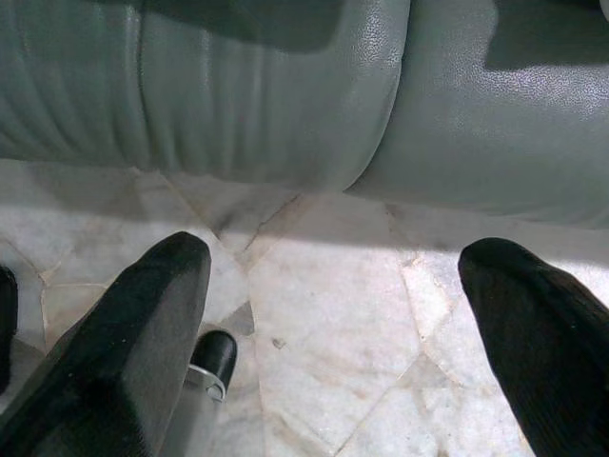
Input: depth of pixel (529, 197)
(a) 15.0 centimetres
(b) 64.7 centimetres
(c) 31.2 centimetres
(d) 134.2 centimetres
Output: (c) 31.2 centimetres
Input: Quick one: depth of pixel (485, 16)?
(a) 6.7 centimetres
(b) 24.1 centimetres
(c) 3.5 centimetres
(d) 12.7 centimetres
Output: (b) 24.1 centimetres
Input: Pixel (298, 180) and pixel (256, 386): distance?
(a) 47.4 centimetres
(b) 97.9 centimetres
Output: (a) 47.4 centimetres
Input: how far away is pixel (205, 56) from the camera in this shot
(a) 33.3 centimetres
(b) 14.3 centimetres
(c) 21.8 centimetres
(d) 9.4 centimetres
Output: (c) 21.8 centimetres
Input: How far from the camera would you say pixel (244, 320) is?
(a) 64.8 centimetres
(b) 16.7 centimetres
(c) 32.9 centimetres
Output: (a) 64.8 centimetres
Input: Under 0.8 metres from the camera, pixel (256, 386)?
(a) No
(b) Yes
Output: (b) Yes
